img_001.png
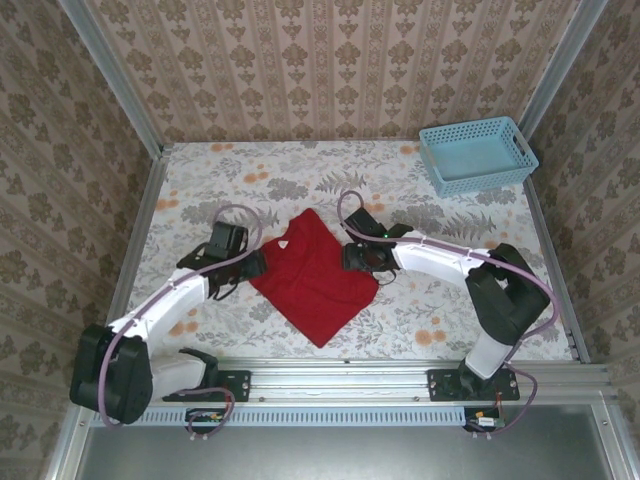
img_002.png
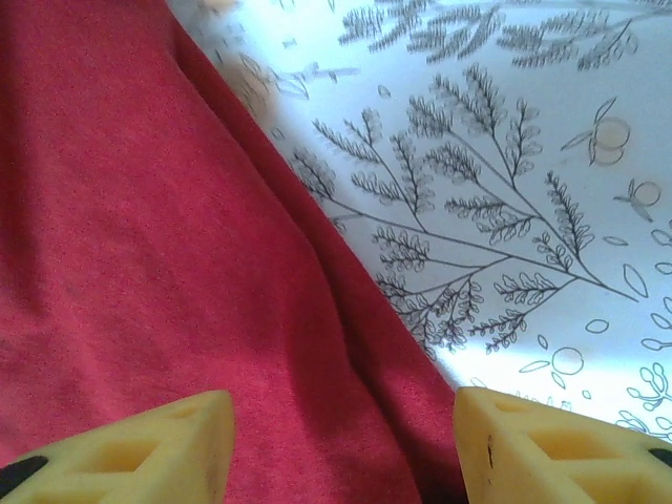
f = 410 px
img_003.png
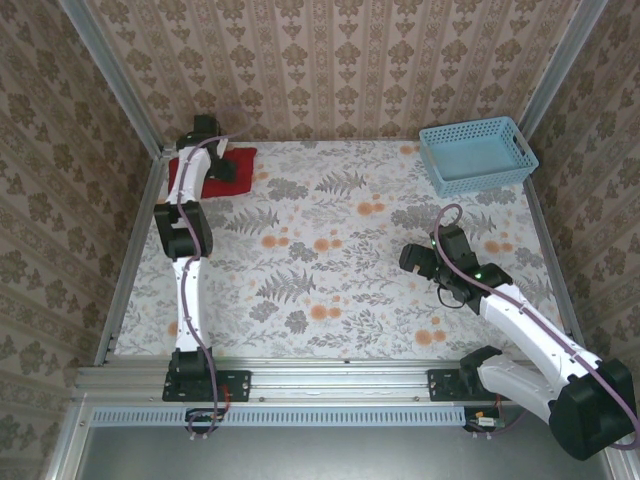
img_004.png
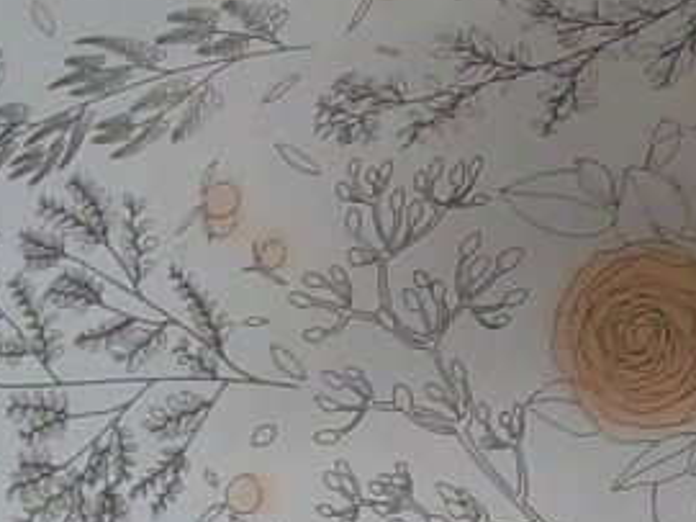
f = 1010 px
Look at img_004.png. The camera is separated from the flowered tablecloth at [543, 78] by 21.6 cm.
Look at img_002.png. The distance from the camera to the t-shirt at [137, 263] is 13.5 cm.
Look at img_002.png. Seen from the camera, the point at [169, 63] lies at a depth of 12.9 cm.
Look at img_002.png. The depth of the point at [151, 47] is 13.0 cm.
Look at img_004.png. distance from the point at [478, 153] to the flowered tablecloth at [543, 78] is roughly 2.1 cm
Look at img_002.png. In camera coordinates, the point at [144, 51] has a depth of 13.0 cm.
